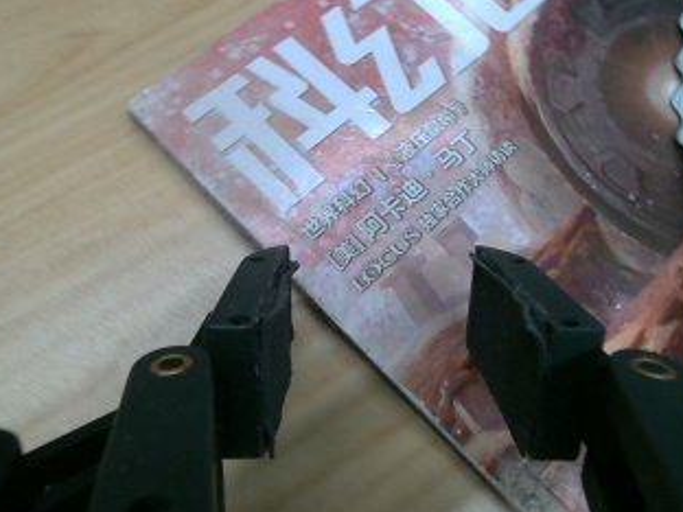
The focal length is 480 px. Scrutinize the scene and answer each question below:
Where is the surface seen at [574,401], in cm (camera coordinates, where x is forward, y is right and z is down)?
(7.1, 3.5, 2.2)

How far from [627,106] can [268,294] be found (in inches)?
4.90

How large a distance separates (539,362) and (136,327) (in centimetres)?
8.6

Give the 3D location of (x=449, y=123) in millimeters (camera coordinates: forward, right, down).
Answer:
(138, 31, -38)

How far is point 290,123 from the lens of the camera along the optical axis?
0.134 meters

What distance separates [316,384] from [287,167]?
5.8cm

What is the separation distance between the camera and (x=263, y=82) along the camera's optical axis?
139 mm

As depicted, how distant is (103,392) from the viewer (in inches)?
4.05

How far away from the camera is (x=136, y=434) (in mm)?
54

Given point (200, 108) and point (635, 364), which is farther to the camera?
point (200, 108)

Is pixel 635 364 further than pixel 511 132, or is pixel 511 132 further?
pixel 511 132

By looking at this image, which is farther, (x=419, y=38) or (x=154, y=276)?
(x=419, y=38)

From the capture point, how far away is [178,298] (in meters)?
0.112

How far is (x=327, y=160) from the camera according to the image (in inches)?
5.15

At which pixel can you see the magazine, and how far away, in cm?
[419,160], 13.3 cm

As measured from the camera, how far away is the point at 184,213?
12.1 centimetres

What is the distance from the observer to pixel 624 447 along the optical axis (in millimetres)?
58

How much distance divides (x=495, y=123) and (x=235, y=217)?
0.259ft
